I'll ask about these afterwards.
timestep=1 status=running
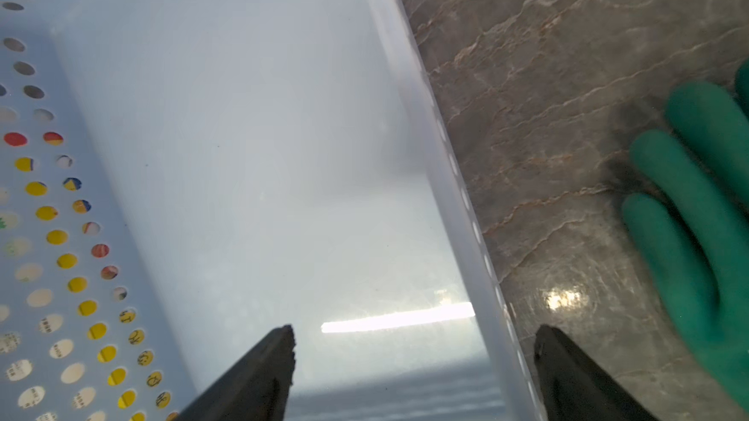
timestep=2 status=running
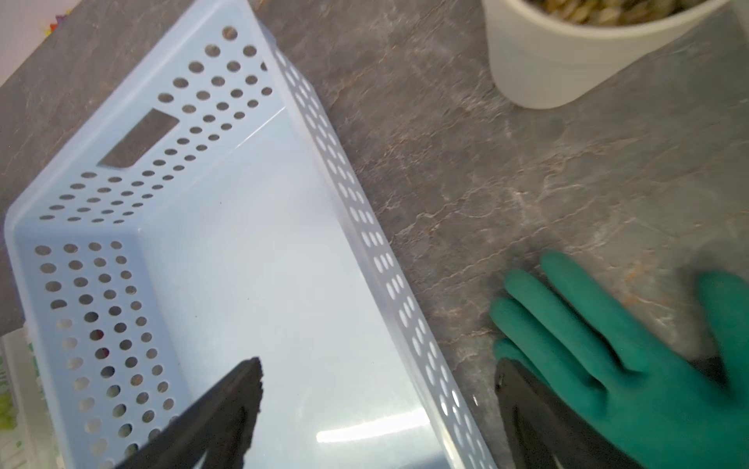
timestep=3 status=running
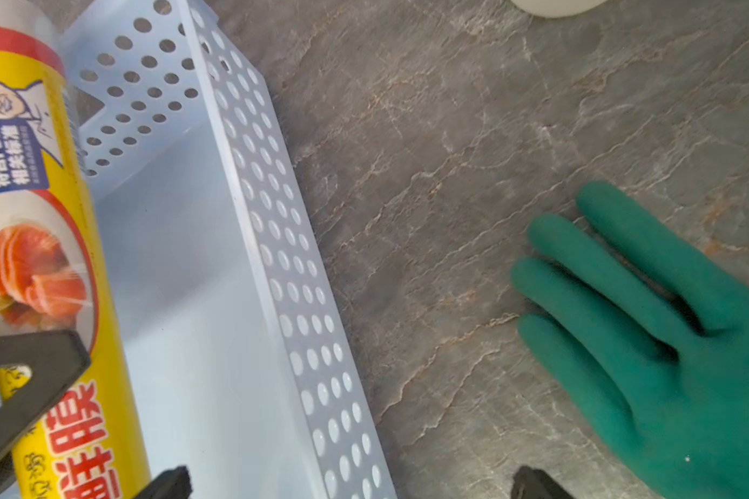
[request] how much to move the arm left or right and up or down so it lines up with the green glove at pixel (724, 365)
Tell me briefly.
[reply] Roughly 13.6 centimeters right and 0.6 centimeters up.
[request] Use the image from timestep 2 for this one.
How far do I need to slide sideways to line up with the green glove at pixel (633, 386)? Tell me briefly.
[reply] Roughly 13.1 centimeters right.
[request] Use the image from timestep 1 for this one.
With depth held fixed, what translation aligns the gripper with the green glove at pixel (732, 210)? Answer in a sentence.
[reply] Move 11.6 centimeters right and 3.4 centimeters up.
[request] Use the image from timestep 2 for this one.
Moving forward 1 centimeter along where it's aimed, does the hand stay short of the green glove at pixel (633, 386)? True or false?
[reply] True
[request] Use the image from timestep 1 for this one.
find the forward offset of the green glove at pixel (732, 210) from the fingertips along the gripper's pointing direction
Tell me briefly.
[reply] Roughly 2.7 centimeters.
